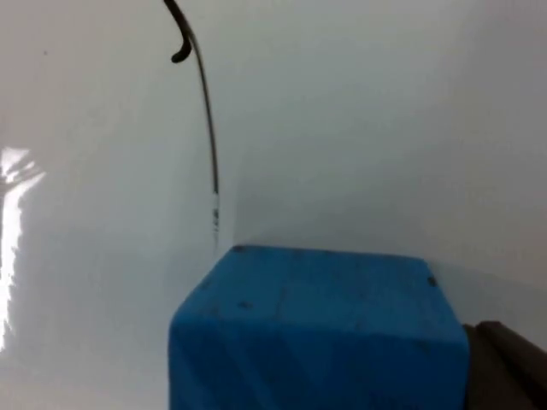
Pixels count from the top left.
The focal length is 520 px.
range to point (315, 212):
5 in
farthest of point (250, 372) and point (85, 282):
point (85, 282)
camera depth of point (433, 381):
3 in
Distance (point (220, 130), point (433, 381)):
3 in
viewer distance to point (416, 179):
5 in
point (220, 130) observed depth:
5 in
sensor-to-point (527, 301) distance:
5 in
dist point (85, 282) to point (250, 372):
3 in
